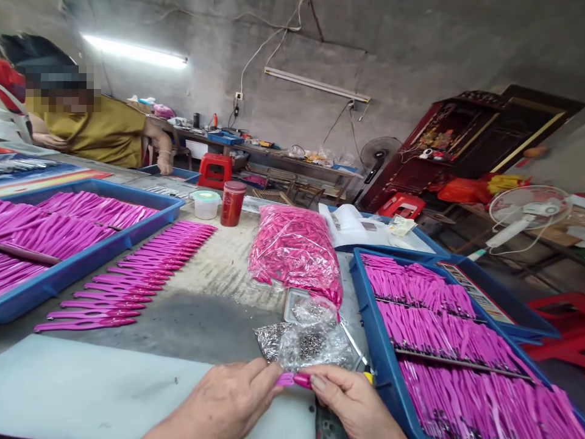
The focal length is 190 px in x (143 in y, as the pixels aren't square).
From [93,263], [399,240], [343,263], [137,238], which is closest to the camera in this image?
[93,263]

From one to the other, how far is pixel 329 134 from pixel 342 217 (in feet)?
7.55

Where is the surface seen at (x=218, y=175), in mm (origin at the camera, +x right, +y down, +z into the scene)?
(-1102, -856, 2802)

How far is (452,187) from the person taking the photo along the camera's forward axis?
214.5cm

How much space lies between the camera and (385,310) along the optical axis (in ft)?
1.26

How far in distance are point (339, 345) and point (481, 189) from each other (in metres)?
2.86

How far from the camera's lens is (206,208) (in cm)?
59.7

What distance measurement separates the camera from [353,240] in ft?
2.04

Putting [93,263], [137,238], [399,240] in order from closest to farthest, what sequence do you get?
[93,263] → [137,238] → [399,240]

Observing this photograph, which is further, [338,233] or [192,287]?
[338,233]

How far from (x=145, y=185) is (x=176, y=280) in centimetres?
60.3

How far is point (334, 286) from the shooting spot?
1.459ft

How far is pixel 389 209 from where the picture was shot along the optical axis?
2.46 meters

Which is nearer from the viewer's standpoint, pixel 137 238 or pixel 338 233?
pixel 137 238

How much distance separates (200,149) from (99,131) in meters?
1.82

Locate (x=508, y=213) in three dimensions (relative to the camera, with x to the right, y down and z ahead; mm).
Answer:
(1751, -66, 1610)

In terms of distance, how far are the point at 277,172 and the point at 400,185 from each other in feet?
5.22

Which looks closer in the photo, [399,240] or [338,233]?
[338,233]

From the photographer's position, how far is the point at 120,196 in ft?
1.97

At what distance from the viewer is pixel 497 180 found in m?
2.27

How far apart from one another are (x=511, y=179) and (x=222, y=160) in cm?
324.2

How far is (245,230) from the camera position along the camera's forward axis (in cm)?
62.6

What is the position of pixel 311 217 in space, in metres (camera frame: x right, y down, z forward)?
(0.060, -0.007, 0.605)
